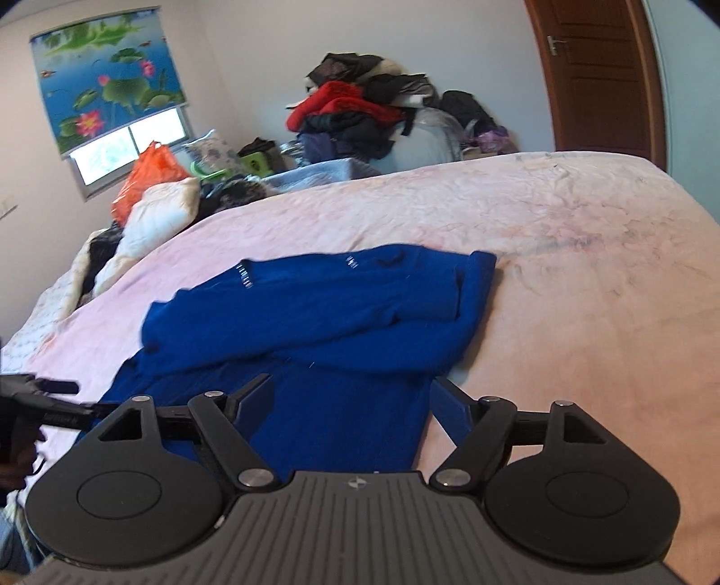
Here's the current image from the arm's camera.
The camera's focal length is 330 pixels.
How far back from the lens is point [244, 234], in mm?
Point [244, 234] sits about 696 mm away.
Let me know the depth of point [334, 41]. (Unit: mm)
Roughly 2006 mm.
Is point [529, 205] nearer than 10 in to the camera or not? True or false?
False.
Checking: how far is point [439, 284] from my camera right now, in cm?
Its depth is about 32.2 cm.
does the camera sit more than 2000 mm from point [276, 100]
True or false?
True.
